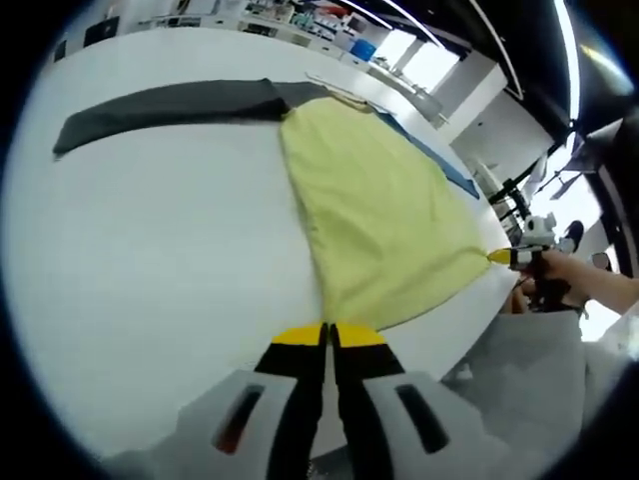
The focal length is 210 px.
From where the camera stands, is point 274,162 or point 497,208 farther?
point 497,208

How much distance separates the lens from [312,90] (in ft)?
1.066

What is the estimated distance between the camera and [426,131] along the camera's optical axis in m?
0.668

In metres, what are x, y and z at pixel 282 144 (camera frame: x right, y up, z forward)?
(-0.047, 0.094, 0.203)

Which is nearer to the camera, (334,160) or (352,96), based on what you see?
(334,160)

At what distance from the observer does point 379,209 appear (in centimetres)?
21.5

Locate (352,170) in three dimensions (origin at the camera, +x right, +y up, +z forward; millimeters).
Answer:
(29, 73, 230)

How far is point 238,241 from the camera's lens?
0.128 meters

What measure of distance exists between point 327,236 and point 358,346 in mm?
96

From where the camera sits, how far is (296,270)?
5.42 inches

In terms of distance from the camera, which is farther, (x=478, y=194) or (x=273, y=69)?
(x=478, y=194)

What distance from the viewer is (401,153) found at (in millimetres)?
349

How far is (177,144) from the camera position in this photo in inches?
5.45

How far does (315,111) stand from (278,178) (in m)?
0.170

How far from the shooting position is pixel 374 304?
5.90 inches

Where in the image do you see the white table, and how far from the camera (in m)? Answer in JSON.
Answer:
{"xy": [150, 240], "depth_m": 0.096}

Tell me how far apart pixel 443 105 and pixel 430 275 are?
4673 millimetres

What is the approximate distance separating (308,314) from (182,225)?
3.93 inches
